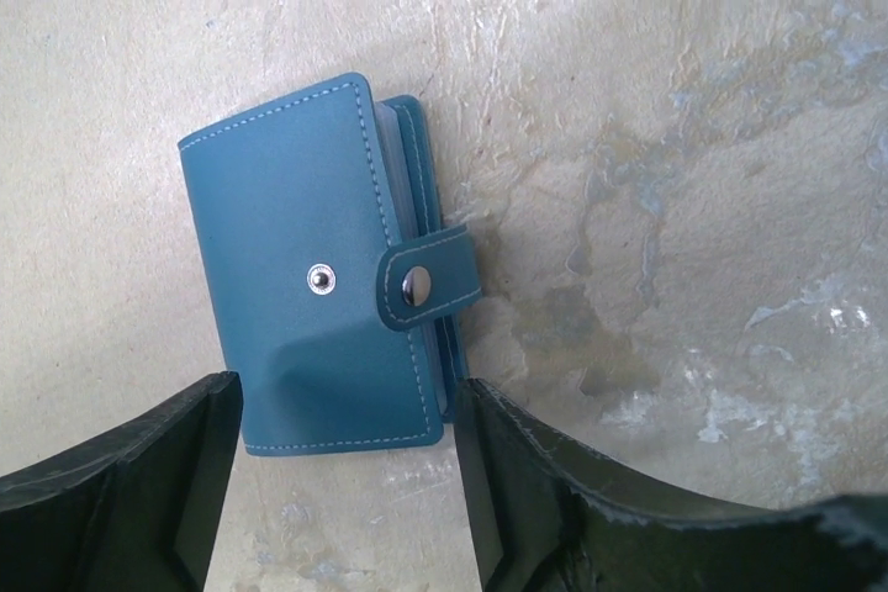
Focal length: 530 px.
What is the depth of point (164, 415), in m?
0.106
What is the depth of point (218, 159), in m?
0.161
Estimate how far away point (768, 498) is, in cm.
15.3
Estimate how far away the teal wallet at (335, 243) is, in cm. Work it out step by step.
Actual size: about 10.3 cm
Opposite edges: (301, 90), (380, 447)
Size in pixels = sqrt((380 - 301)^2 + (447 - 90)^2) = 366 px
Depth = focal length * actual size / size in pixels = 530 * 10.3 / 366 = 14.9 cm
